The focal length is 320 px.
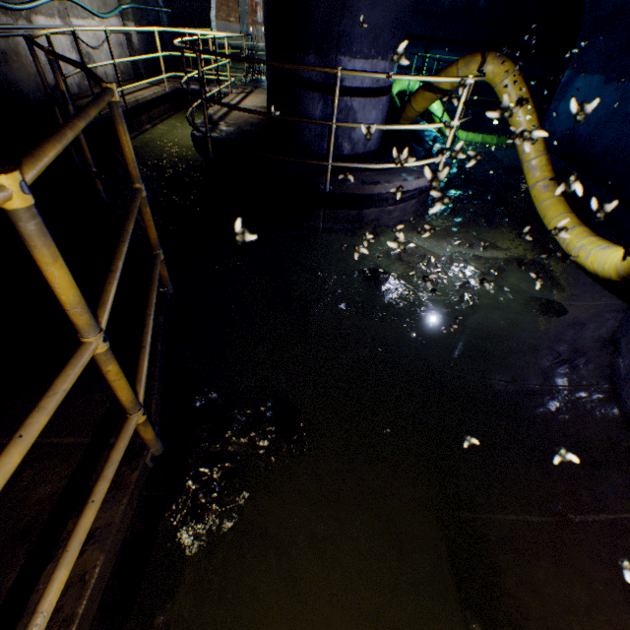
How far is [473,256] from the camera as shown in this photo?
4621 millimetres

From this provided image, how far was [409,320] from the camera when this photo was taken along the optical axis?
380 cm

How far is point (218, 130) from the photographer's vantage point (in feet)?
19.3

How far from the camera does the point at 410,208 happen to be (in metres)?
5.41

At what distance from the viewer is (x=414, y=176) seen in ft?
15.8

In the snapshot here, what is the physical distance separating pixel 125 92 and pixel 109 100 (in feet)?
28.7

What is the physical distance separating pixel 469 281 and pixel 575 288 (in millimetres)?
1437

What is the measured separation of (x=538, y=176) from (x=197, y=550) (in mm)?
6993

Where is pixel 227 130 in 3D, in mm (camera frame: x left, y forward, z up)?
(1646, 5953, 3488)

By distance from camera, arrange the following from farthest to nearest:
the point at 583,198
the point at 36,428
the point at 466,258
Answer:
the point at 583,198 → the point at 466,258 → the point at 36,428

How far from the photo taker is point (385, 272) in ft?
13.6

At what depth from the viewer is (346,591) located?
1.93 meters

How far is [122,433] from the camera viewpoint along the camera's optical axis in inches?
49.8

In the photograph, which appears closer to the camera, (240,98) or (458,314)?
(458,314)

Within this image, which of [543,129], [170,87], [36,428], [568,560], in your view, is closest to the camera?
[36,428]

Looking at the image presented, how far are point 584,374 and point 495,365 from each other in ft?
2.31

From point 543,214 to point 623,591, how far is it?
5.30m

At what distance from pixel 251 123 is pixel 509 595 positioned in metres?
7.69

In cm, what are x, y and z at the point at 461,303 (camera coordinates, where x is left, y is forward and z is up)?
(-179, 386, 14)

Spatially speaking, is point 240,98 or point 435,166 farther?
point 240,98

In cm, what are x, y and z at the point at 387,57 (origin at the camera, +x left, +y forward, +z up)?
(-109, 477, 389)

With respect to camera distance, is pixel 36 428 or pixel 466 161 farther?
pixel 466 161

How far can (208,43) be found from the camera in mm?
14469
